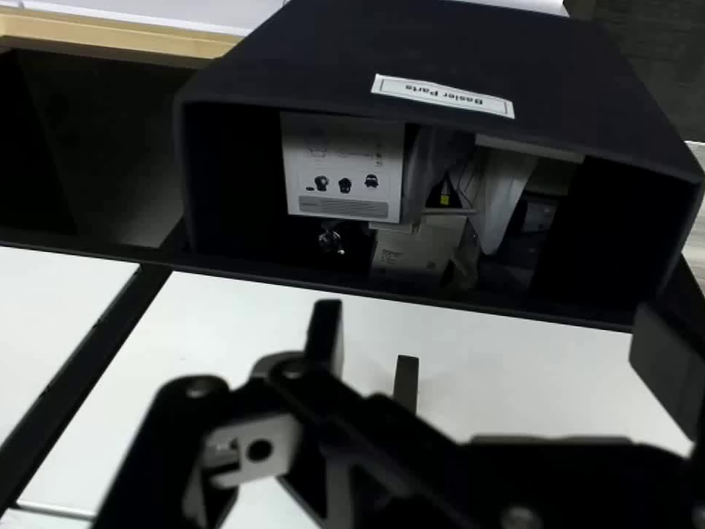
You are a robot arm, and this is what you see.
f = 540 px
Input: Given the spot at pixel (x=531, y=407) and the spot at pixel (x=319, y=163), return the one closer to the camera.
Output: the spot at pixel (x=531, y=407)
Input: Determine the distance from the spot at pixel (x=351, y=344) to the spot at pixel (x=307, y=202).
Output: 277 mm
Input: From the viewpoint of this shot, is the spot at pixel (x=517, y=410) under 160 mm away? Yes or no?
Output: no
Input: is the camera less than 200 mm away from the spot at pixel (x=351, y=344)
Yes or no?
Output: no
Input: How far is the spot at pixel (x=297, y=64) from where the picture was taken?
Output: 371 mm
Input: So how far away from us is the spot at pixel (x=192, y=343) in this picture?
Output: 325 mm
